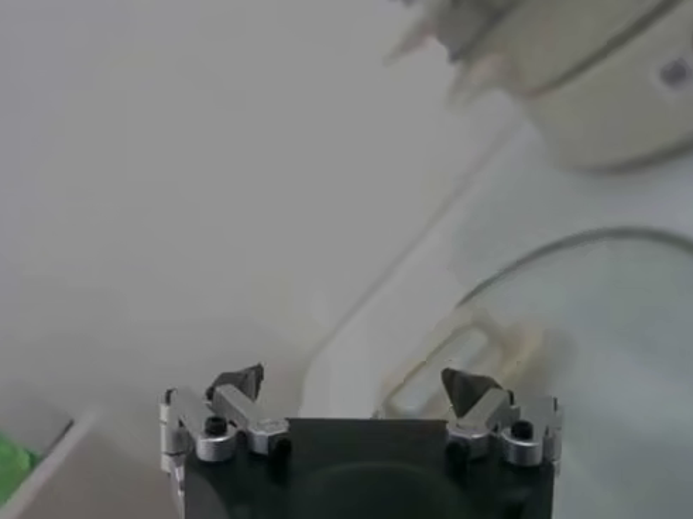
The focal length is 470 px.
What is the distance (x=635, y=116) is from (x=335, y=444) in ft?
0.915

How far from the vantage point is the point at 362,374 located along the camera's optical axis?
51.4 cm

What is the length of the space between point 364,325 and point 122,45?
1.575 feet

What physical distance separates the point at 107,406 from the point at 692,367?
0.777 metres

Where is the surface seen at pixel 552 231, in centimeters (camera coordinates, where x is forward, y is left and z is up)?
(38.0, -16.8, 2.2)

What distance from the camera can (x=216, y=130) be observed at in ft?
2.041

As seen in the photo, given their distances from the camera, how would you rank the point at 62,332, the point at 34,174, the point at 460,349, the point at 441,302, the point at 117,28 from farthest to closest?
the point at 62,332, the point at 34,174, the point at 117,28, the point at 441,302, the point at 460,349

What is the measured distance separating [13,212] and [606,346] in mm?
743

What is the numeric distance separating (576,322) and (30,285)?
0.729 metres

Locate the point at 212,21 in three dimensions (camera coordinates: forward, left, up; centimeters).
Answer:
(58.6, 17.1, 30.2)

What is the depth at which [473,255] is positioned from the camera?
1.563 ft

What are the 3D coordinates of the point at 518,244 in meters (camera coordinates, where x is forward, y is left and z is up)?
(0.414, -0.152, 0.013)

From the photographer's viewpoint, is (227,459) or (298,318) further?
(298,318)

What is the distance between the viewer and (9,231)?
2.156 ft

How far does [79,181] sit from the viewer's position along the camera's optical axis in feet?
2.095

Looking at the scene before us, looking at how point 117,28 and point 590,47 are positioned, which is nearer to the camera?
point 590,47

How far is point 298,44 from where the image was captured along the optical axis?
0.594 m

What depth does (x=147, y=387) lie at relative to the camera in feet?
2.385

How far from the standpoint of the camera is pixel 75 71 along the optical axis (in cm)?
59.9

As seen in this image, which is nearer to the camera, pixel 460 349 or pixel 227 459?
pixel 227 459

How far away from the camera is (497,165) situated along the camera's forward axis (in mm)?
583

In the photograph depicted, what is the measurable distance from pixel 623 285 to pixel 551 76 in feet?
0.475

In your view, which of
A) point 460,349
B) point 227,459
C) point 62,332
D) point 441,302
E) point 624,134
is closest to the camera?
point 227,459
